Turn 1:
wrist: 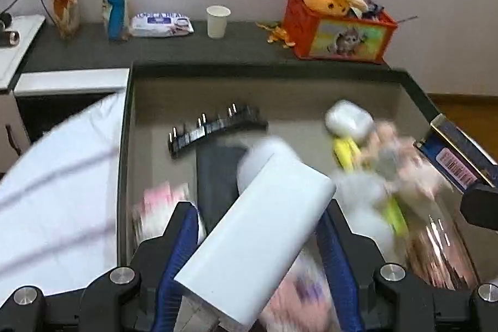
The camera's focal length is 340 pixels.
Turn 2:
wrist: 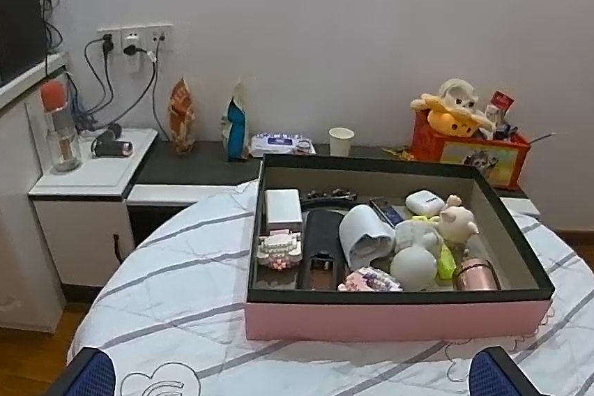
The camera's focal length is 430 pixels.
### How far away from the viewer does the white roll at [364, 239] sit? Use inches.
approximately 17.0 inches

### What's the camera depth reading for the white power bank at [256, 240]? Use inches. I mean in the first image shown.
approximately 3.2 inches

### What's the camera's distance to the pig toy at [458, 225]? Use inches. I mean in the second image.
approximately 16.8 inches

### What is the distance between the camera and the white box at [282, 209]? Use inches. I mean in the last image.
approximately 18.6 inches

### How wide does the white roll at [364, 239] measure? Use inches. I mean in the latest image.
approximately 2.1 inches

